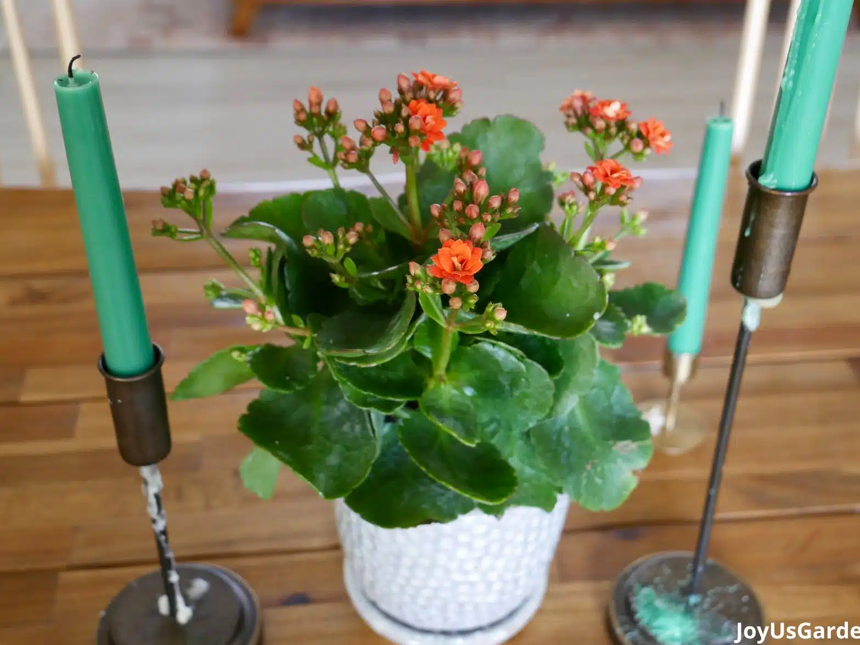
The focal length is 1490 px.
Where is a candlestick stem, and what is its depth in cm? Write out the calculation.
Position in the image: (721, 441)
Edges: (692, 598), (751, 301)
Size in the image = √((751 - 692)² + (598 - 301)²) = 303 px
Actual size ≈ 14.3 cm
Depth = focal length · actual size / size in the image = 1490 · 14.3 / 303 = 70.3 cm
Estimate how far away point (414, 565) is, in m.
0.714
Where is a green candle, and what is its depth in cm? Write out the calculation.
Position in the image: (104, 224)
Edges: (74, 73), (131, 375)
Size in the image = √((131 - 74)² + (375 - 73)²) = 307 px
Actual size ≈ 12.8 cm
Depth = focal length · actual size / size in the image = 1490 · 12.8 / 307 = 62.1 cm
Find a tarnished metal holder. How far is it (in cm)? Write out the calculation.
Position in the image: (767, 237)
Edges: (755, 298), (762, 161)
Size in the image = √((762 - 755)² + (298 - 161)²) = 137 px
Actual size ≈ 6.0 cm
Depth = focal length · actual size / size in the image = 1490 · 6.0 / 137 = 65.3 cm
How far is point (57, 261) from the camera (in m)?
0.999
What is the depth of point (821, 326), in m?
0.958
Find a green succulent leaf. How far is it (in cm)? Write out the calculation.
Position in the image: (597, 444)
Edges: (583, 506), (613, 365)
Size in the image = √((613 - 583)² + (506 - 365)²) = 144 px
Actual size ≈ 6.7 cm
Depth = focal length · actual size / size in the image = 1490 · 6.7 / 144 = 69.3 cm
